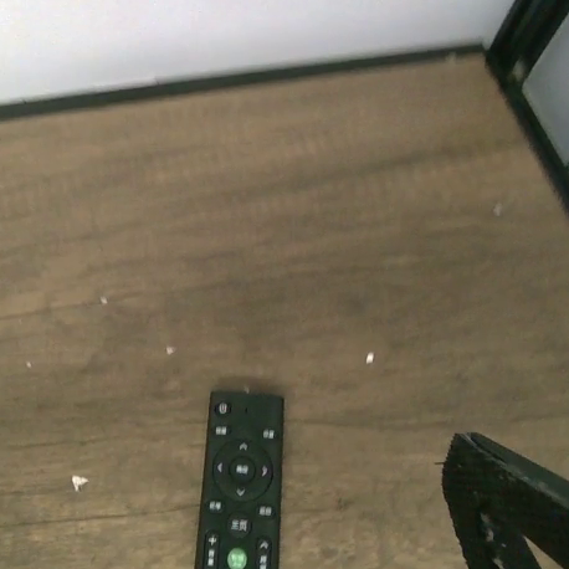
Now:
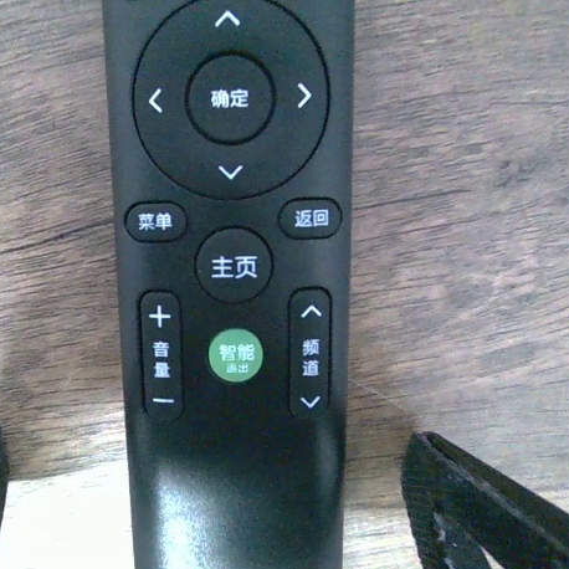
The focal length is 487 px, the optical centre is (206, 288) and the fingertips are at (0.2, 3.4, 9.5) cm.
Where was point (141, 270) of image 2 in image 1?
[208, 523]
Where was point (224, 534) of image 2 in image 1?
out of view
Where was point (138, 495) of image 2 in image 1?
out of view
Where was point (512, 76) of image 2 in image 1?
[338, 470]
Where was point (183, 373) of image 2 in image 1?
[218, 564]
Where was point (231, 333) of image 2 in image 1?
[236, 550]
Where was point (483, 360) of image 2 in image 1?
out of view
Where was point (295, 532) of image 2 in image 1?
out of view
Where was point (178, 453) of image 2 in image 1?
out of view
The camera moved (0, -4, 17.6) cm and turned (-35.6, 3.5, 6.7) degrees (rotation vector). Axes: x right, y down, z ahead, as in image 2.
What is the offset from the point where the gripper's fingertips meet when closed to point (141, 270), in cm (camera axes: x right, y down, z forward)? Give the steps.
In image 1: (208, 523)
Lens distortion: too large to triangulate
Depth ~ 7.5 cm
Right of the camera = (x - centre x) * depth / focal length = (141 - 206) * 7.5 / 487 = -1.0 cm
Down from the camera = (y - centre y) * depth / focal length = (270 - 288) * 7.5 / 487 = -0.3 cm
From the fingertips = (right, down, depth) - fingertips = (-1.0, -0.3, 7.5) - (0.2, 3.4, 9.5) = (-1.2, -3.7, -2.0) cm
Between the fingers? no
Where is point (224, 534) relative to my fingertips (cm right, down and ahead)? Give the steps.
In image 1: out of view, so can't triangulate
Depth ~ 8.3 cm
Right of the camera = (x - centre x) * depth / focal length = (224 - 206) * 8.3 / 487 = 0.3 cm
Down from the camera = (y - centre y) * depth / focal length = (534 - 288) * 8.3 / 487 = 4.2 cm
From the fingertips = (right, down, depth) - fingertips = (0.3, 4.2, 8.3) - (0.2, 3.4, 9.5) = (0.1, 0.8, -1.2) cm
Between the fingers? yes
